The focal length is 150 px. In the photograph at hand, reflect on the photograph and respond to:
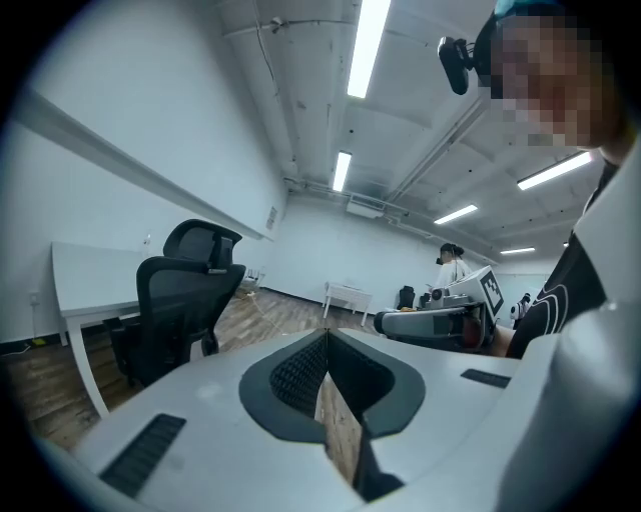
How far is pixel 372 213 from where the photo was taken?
372.8 centimetres

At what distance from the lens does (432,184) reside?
2778mm

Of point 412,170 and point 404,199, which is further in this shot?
point 404,199

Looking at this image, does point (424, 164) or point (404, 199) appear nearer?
point (424, 164)

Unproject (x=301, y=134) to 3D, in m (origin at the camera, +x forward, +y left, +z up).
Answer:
(2.272, 0.361, 2.171)

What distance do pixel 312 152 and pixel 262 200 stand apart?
141.4 cm

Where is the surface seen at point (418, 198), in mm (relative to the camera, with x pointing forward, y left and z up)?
(3444, -2514, 1498)

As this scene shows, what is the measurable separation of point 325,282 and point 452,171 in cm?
391.1

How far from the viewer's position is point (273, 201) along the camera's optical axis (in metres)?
3.367

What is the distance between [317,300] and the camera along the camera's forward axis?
13.238 feet

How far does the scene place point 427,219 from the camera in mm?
3738

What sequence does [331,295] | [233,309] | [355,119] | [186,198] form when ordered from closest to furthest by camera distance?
[186,198] → [355,119] → [233,309] → [331,295]

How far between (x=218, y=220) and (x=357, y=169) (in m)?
2.864

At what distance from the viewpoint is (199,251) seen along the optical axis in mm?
465

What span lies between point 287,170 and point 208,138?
218.4cm

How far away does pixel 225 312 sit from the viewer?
207.5 cm

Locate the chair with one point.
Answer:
[179,300]

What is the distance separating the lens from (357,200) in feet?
11.733
